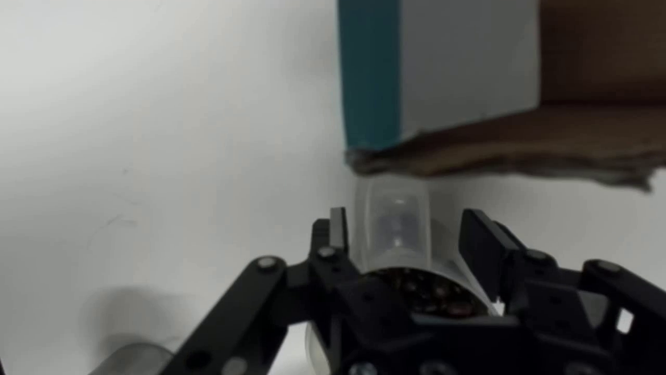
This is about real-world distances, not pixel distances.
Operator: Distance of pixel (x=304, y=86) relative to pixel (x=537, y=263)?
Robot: around 16.0 centimeters
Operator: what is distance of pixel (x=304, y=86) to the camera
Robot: around 22.9 centimeters
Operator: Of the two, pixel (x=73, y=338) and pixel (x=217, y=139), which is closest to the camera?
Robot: pixel (x=217, y=139)
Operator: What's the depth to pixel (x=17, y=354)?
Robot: around 34.1 centimeters
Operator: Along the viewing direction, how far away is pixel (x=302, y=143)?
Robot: around 23.8 centimeters
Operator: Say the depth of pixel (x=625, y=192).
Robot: around 20.9 centimeters
